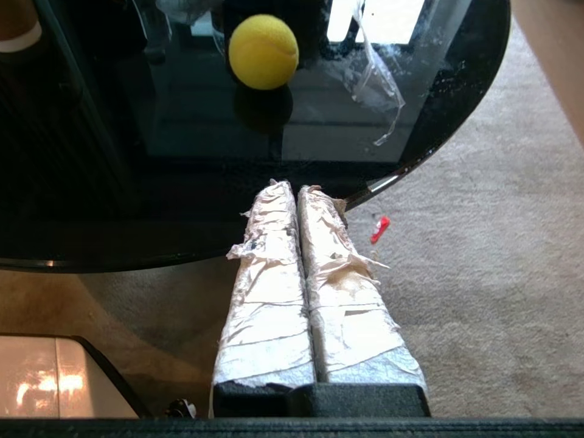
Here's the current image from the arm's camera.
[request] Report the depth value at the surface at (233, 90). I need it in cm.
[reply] About 38.8 cm
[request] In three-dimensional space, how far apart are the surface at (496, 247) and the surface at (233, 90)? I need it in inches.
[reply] About 26.1 in
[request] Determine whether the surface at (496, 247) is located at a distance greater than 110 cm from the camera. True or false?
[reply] False
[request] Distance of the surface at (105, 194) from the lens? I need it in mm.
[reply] About 316 mm
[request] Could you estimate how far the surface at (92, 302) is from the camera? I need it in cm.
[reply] About 69.4 cm
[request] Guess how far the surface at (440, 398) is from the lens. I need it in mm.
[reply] About 666 mm
